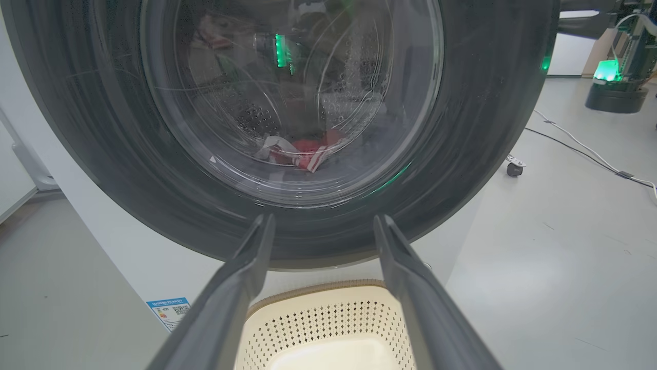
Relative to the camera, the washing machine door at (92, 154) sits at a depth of 22.9 centimetres.
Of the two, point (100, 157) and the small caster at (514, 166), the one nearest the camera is point (100, 157).
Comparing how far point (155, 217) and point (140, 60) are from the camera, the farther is point (155, 217).
